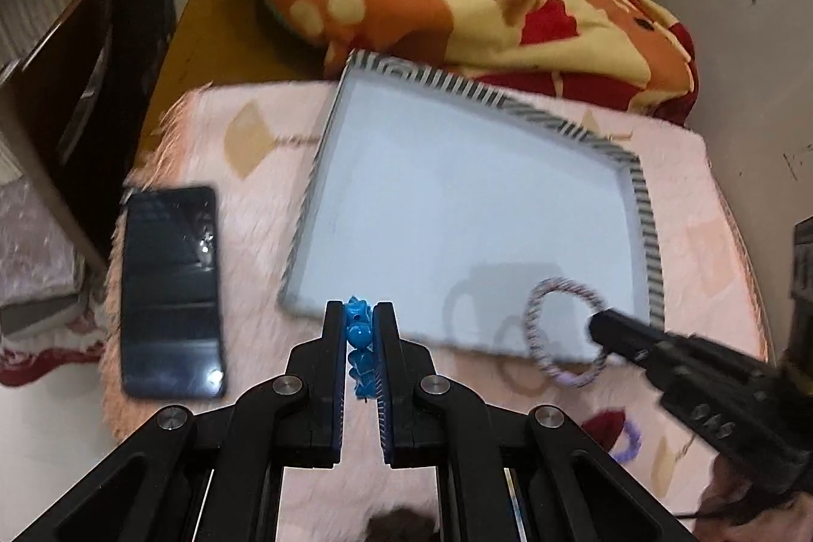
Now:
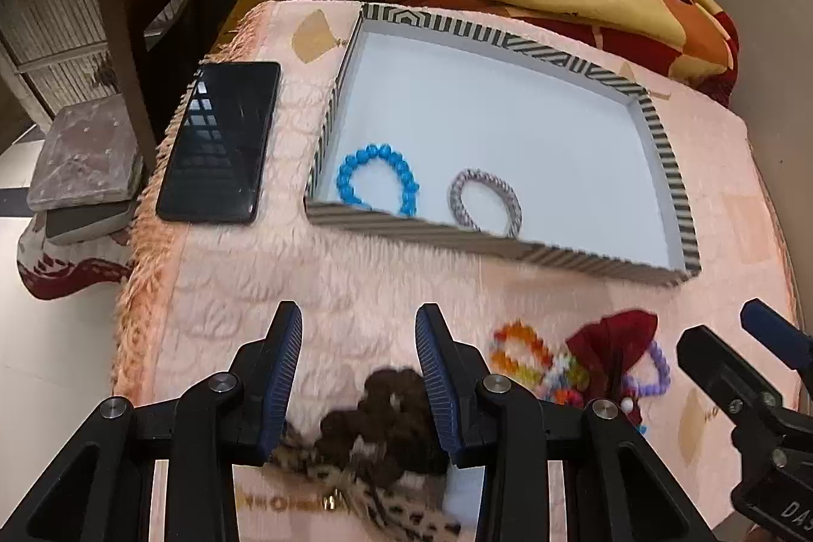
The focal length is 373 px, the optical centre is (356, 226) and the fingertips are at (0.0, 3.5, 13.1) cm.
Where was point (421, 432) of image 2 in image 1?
out of view
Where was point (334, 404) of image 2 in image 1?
out of view
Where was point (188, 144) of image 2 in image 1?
[135, 294]
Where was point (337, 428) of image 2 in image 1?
out of view
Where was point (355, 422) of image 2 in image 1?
out of view
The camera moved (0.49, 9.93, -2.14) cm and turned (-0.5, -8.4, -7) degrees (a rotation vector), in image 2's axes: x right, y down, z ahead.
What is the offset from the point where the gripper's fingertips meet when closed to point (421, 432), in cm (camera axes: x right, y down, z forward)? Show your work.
Same point in image 1: out of view, so can't triangulate
Estimated depth ≈ 17.2 cm
Right of the camera ≈ 3.4 cm
Down from the camera ≈ 10.8 cm
Offset = (right, down, depth) - fingertips = (3.4, 10.8, 17.2) - (0.0, 3.5, 13.1) = (3.4, 7.3, 4.1) cm
Between the fingers? no
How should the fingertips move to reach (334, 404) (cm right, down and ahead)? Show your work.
Same point in image 1: out of view, so can't triangulate
Estimated depth ≈ 19.9 cm
Right of the camera ≈ -1.3 cm
Down from the camera ≈ 10.4 cm
Offset = (right, down, depth) - fingertips = (-1.3, 10.4, 19.9) - (0.0, 3.5, 13.1) = (-1.3, 6.9, 6.8) cm
Between the fingers? no
